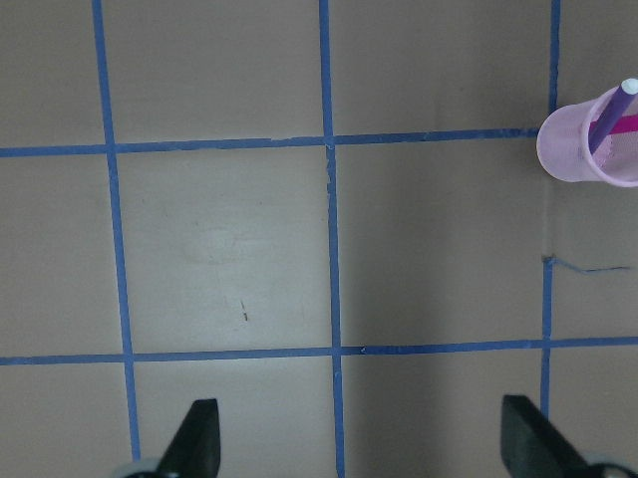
<question>I need the approach-axis distance from the fingertips to the purple pen located at (623, 95).</question>
<answer>About 24.7cm, forward only.</answer>
<question>alignment move for the purple pen located at (623, 95)?</question>
<answer>Shift it 23.9cm right and 15.3cm up.</answer>
